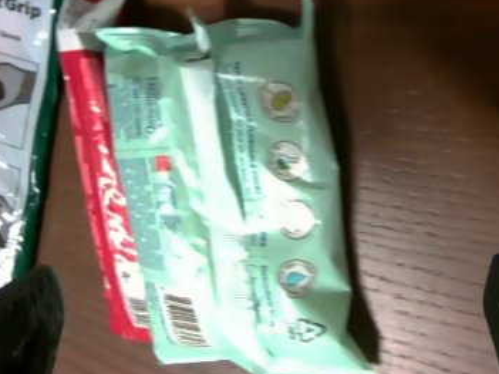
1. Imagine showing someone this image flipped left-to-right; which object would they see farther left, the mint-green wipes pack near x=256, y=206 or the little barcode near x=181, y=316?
the mint-green wipes pack
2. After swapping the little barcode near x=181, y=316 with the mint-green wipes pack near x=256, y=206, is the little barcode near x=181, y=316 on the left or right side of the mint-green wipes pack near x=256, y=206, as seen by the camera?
right
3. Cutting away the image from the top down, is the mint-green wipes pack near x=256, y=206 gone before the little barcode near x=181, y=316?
yes
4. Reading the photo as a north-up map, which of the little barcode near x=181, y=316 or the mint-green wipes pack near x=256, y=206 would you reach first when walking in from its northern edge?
the mint-green wipes pack
